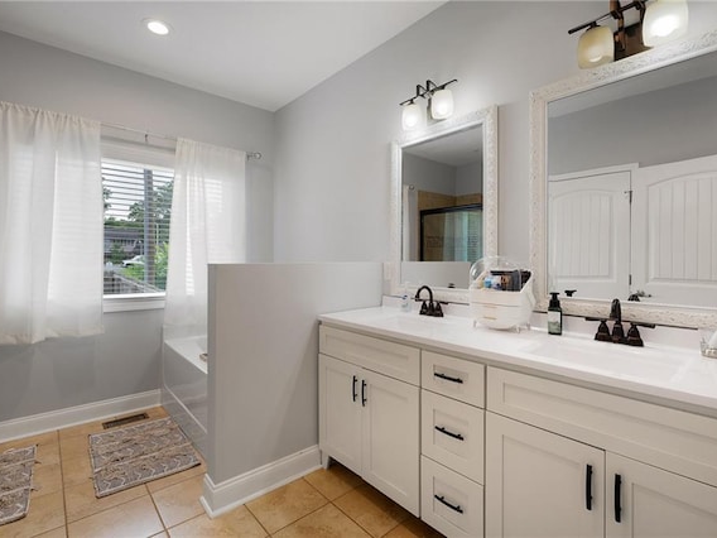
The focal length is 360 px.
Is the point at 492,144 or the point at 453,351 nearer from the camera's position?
the point at 453,351

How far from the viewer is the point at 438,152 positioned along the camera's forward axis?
211 cm

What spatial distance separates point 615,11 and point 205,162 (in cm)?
284

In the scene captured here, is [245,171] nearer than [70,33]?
No

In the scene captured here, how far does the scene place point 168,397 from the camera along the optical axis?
2751 mm

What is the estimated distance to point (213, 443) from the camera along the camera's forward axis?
171 centimetres

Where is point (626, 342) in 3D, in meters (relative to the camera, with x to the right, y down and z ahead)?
(1.02, 0.28, 1.34)

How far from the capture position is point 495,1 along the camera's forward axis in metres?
1.81

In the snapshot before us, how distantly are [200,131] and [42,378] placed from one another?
2.17 metres

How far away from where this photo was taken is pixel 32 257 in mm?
2350

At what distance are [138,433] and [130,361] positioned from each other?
63cm

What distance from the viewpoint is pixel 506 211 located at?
1.79 meters

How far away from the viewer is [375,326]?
1.68 m

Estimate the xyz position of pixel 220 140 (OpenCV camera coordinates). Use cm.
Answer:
(-123, -114, 321)

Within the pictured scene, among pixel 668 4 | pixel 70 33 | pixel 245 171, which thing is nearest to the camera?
pixel 668 4

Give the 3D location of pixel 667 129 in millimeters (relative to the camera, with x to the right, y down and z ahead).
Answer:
(1161, -524, 1320)

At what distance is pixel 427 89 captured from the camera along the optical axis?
6.84ft

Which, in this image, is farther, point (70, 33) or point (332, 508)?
point (70, 33)

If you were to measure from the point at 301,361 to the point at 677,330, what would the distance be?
65.3 inches

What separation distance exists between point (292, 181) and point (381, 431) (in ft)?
7.80

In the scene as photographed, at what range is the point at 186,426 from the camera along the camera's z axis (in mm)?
2379

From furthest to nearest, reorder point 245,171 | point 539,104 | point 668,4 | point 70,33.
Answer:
point 245,171 > point 70,33 > point 539,104 > point 668,4

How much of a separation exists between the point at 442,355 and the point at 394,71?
1.90 meters
